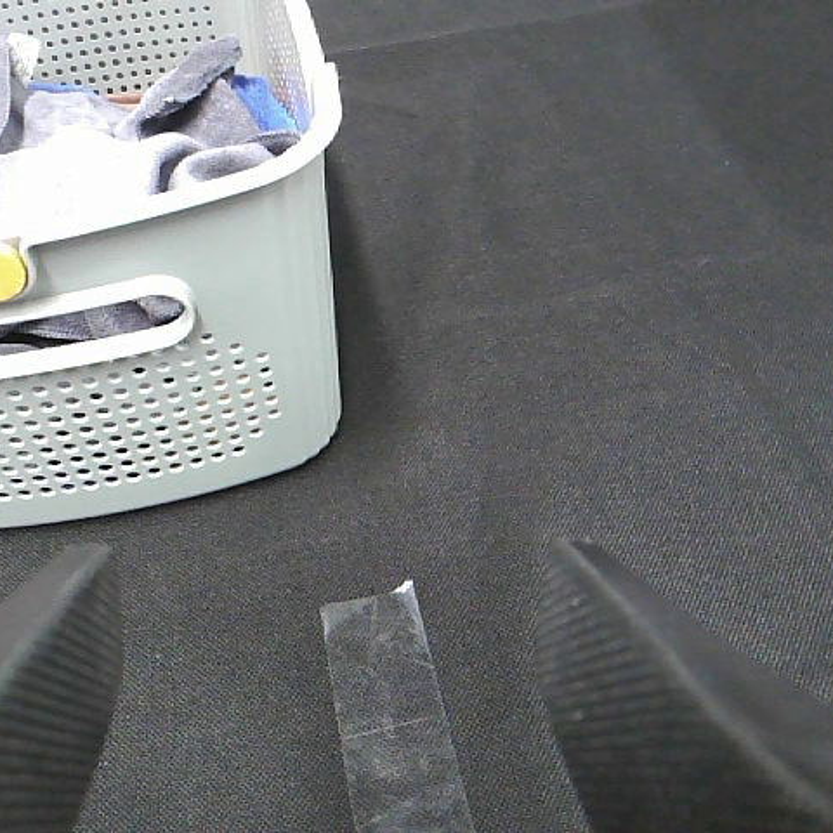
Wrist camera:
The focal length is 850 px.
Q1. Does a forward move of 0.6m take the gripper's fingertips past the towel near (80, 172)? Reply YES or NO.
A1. YES

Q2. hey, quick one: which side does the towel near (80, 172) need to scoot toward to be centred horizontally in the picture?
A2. Right

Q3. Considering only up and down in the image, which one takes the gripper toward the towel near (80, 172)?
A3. Up

